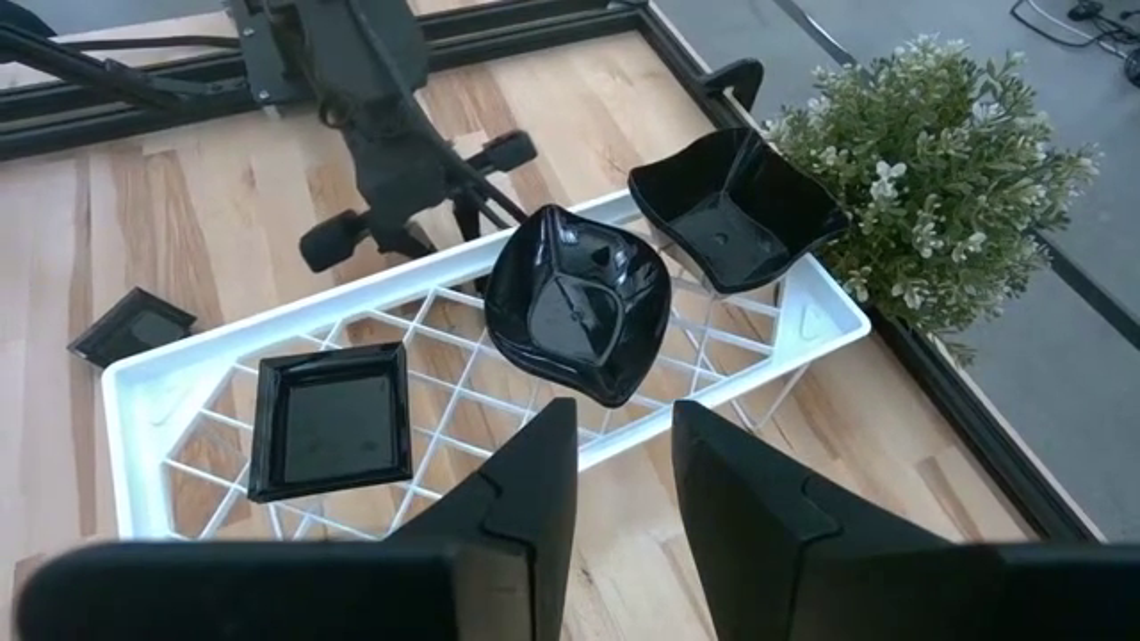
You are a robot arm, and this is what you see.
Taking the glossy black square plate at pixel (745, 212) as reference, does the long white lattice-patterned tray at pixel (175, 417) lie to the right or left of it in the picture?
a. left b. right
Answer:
a.
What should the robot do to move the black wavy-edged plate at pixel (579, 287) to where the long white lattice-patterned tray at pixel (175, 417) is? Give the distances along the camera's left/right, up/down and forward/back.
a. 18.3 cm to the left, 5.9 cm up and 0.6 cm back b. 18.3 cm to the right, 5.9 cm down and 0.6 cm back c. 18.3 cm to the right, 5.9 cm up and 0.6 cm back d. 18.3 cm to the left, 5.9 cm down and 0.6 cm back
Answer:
d.
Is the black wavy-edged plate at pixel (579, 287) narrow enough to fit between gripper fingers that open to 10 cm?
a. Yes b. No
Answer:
a.
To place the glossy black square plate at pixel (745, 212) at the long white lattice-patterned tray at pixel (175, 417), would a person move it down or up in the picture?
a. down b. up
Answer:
a.
